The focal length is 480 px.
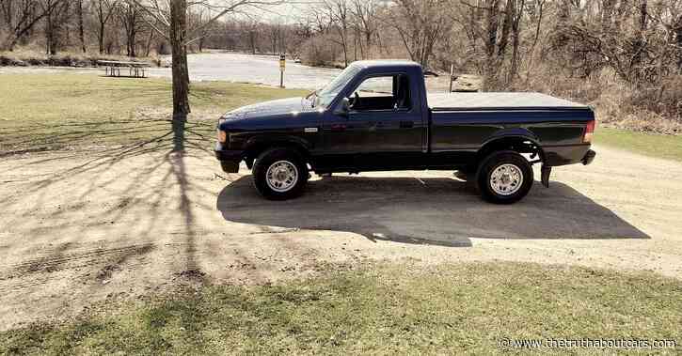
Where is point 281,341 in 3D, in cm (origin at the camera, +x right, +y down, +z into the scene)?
(-44, 121, 358)

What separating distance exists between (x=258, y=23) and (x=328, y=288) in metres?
11.3

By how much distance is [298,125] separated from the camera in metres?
6.55

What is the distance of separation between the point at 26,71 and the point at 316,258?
110ft

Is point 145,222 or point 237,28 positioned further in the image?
point 237,28

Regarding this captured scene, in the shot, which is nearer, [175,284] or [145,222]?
[175,284]

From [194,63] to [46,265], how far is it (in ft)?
173

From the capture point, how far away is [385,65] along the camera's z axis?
672 cm

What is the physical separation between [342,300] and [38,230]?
147 inches

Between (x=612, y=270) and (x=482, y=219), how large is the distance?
175 centimetres

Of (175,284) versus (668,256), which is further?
(668,256)

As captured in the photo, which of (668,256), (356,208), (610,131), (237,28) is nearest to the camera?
(668,256)

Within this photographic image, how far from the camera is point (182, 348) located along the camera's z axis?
11.4ft

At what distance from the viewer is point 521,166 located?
22.2 ft

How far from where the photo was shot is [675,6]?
1733 cm

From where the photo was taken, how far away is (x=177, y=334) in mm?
3617

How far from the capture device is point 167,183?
748cm

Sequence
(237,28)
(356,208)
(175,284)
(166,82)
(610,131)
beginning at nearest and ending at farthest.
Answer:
(175,284), (356,208), (610,131), (237,28), (166,82)

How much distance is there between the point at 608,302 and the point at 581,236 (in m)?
1.74

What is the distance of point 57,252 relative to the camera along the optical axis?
16.3 feet

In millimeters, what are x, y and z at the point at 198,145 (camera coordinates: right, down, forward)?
(-3045, -706, 10375)

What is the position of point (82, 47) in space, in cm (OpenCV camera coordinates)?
(-3312, -1674, 6197)

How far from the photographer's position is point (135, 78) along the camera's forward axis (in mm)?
28047
